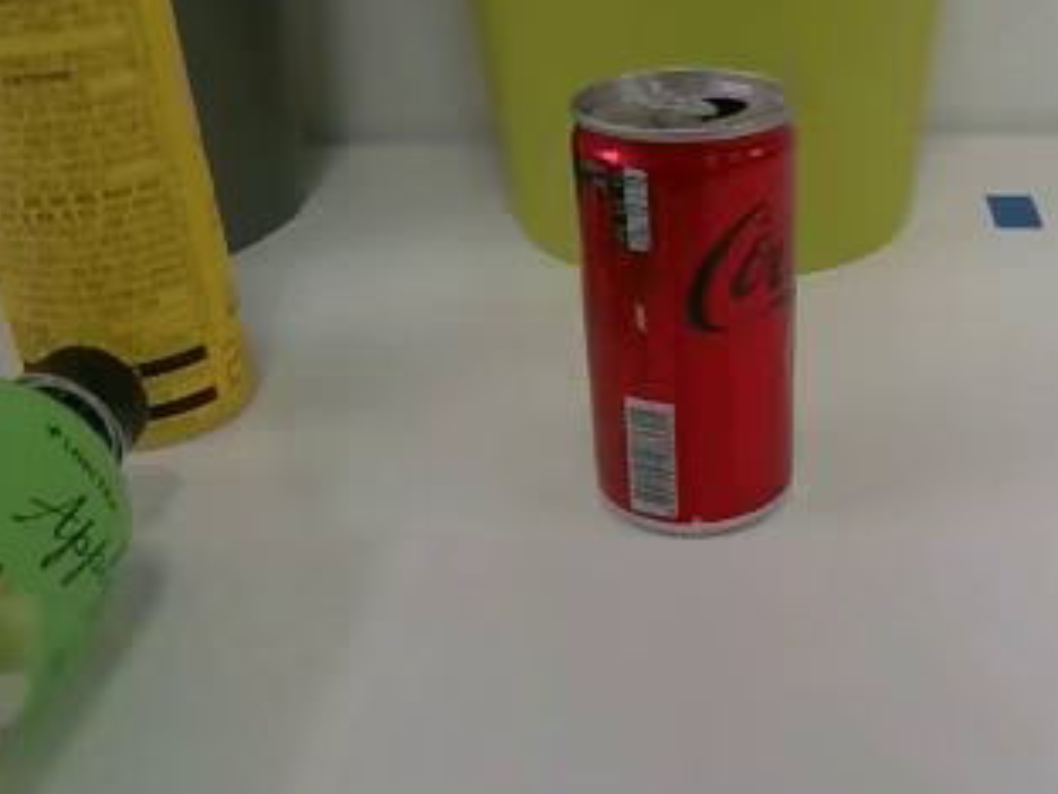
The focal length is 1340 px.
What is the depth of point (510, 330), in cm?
44.9
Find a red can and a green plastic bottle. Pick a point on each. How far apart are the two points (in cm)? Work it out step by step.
Red can: pixel (686, 212), depth ≈ 29.0 cm
Green plastic bottle: pixel (18, 520), depth ≈ 26.5 cm
Difference in the image plane ≈ 14.9 cm
Depth difference = 29.0 - 26.5 = 2.5 cm
Total distance = √(difference in the image plane² + depth difference²) = √(14.9² + 2.5²) = 15.1 cm
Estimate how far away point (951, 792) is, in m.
0.268
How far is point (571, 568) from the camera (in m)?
0.334
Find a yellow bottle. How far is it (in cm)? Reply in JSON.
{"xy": [49, 52], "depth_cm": 32.3}
